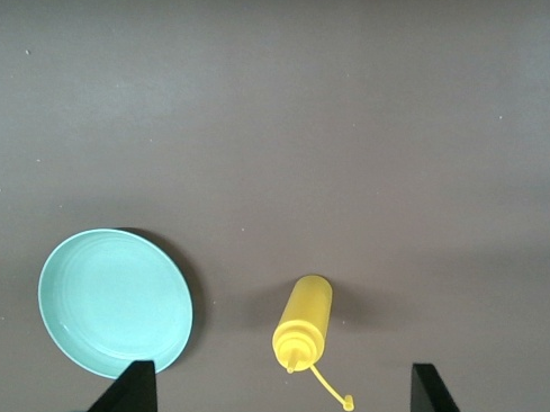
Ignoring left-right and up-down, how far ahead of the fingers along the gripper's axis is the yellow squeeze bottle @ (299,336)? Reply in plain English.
In the pointing direction, the distance still to close between the jaws and the yellow squeeze bottle @ (299,336) is 0.213m.

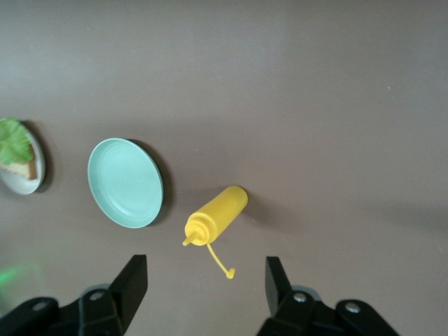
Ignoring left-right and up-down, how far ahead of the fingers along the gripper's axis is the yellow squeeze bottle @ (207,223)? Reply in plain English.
In the pointing direction, the distance still to close between the jaws and the yellow squeeze bottle @ (207,223) is 0.198m.

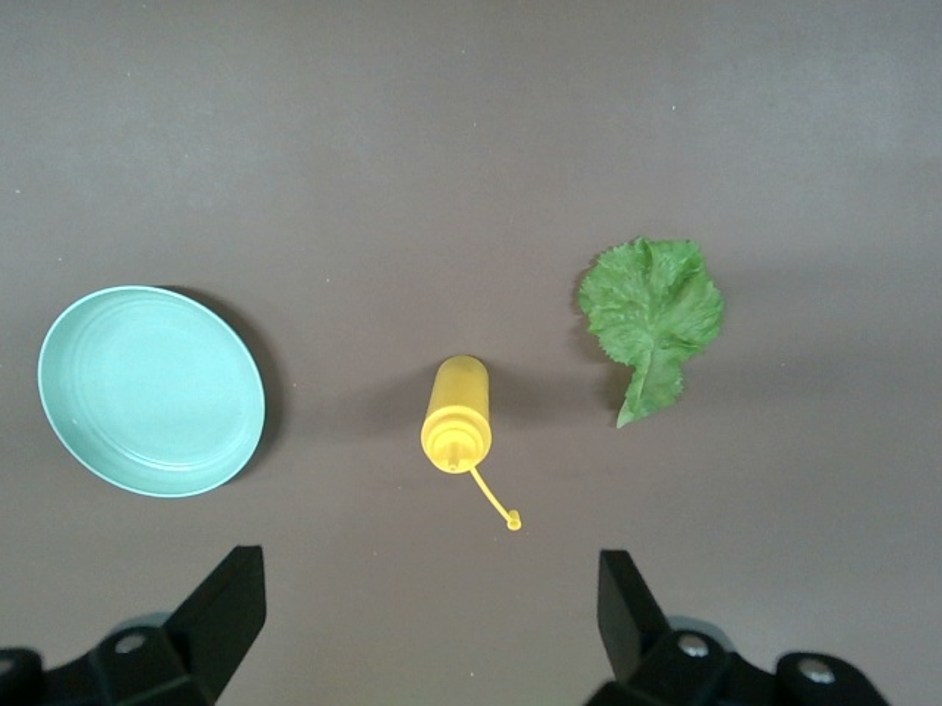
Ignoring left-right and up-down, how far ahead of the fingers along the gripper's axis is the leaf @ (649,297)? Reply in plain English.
In the pointing direction, the distance still to close between the jaws and the leaf @ (649,297) is 0.327m.

